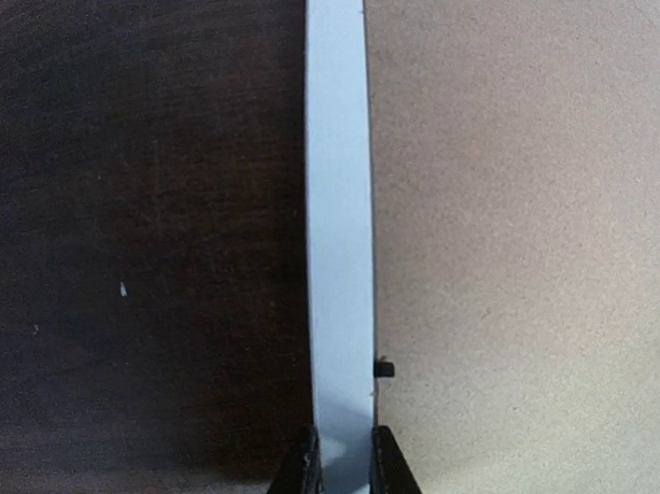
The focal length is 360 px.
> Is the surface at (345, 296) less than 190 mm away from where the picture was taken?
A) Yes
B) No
A) Yes
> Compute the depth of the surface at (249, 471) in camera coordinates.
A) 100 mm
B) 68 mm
A) 100 mm
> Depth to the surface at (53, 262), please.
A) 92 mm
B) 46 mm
A) 92 mm
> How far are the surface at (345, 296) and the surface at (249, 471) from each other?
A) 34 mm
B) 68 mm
B) 68 mm
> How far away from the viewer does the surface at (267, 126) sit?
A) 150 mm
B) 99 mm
B) 99 mm
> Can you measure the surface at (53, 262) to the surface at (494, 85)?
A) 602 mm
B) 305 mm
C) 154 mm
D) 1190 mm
C) 154 mm
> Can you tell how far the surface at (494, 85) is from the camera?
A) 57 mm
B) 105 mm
B) 105 mm
